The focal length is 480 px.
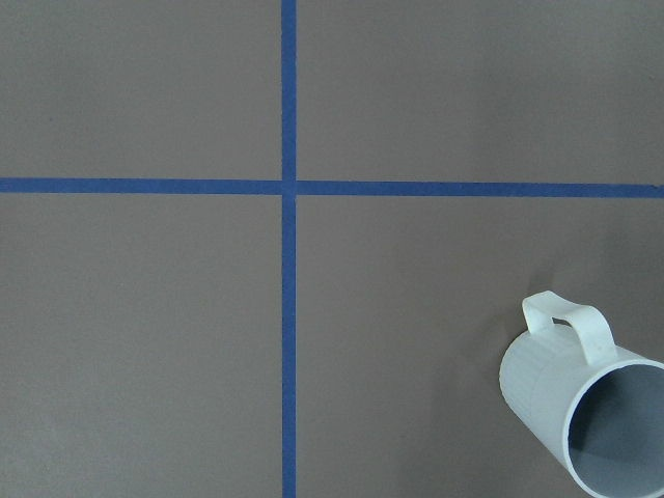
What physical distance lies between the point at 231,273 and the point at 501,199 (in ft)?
0.649

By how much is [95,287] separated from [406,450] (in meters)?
0.252

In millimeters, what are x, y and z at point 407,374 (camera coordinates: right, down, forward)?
(55, 89, 352)

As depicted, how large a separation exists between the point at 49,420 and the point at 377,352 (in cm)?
23.8

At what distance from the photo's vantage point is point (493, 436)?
36.1 cm

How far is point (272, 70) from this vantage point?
326 mm

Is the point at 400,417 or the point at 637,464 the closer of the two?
the point at 637,464

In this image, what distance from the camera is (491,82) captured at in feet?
1.097

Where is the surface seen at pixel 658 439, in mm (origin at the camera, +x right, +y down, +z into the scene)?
(199, 114, 292)

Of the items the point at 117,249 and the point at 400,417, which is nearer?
the point at 117,249

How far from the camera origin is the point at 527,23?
33.2cm

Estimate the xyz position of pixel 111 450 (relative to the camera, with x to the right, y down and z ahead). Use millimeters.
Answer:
(-159, 143, 346)

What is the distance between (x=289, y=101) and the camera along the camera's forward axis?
0.328 metres

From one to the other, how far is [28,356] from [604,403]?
40.2cm

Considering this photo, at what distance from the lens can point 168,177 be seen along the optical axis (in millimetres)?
329

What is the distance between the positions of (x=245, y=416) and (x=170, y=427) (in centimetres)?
5.4

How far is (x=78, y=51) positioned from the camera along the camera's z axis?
1.042ft

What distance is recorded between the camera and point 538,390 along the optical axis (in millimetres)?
295

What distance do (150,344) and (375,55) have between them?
0.833ft

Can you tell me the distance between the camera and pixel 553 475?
36.7 centimetres
